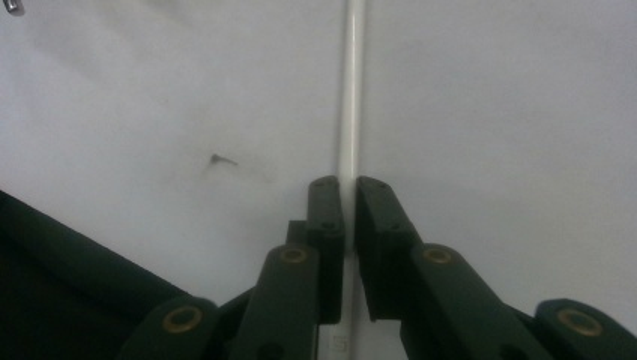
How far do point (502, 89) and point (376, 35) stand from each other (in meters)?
0.047

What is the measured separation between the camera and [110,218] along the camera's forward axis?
11.3 cm

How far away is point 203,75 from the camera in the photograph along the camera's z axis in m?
0.113

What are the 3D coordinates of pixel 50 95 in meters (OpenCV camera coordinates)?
(-0.094, -0.030, 0.113)

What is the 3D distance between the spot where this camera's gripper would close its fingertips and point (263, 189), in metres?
0.028

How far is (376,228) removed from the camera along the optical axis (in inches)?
2.87

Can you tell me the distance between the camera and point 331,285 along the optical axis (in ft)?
0.245

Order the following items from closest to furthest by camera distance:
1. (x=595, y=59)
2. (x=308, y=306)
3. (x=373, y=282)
(x=308, y=306)
(x=373, y=282)
(x=595, y=59)

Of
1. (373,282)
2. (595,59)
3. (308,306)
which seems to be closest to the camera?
(308,306)

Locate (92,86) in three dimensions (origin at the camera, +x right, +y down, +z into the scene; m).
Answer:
(-0.079, -0.033, 0.113)

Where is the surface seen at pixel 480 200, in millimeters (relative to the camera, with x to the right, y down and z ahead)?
(55, 7, 112)

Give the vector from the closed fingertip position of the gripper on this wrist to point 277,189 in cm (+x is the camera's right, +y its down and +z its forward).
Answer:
(-2.3, -0.3, 0.0)

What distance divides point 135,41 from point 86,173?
4.9 centimetres

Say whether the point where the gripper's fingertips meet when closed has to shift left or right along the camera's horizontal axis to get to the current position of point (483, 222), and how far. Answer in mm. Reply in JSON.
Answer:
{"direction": "right", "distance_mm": 48}

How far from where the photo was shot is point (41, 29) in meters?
0.113

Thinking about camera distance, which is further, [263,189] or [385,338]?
[263,189]

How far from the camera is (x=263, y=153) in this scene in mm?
112

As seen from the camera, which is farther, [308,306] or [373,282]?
[373,282]

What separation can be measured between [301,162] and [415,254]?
5.5cm

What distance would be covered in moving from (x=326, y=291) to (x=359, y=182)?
37 millimetres

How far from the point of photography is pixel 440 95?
111 millimetres

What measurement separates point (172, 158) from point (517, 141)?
0.119m

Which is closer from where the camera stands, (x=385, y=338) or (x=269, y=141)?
(x=385, y=338)

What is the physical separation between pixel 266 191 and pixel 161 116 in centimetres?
4.5

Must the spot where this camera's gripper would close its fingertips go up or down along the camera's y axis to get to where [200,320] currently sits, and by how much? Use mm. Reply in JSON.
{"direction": "down", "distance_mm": 17}

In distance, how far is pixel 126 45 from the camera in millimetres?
113

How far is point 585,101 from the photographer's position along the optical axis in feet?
0.363
